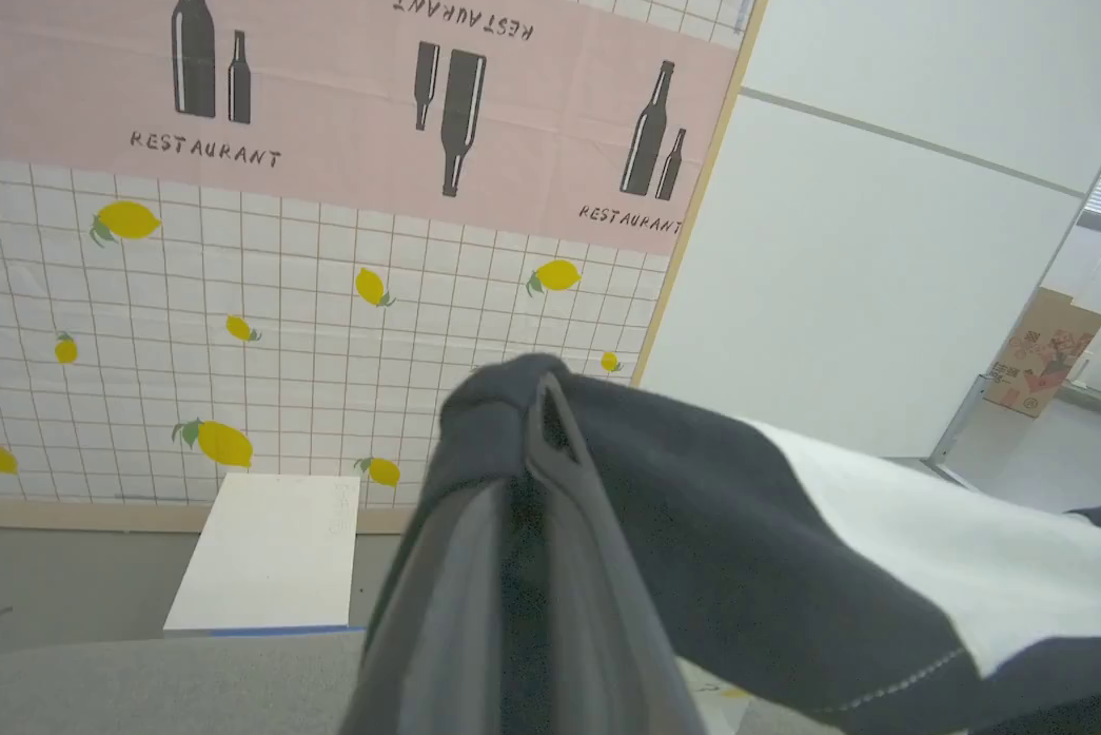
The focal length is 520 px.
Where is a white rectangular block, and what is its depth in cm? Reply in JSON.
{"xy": [270, 554], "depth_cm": 75.6}
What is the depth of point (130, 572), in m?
0.835
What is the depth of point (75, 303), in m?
0.701
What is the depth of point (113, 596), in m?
0.795
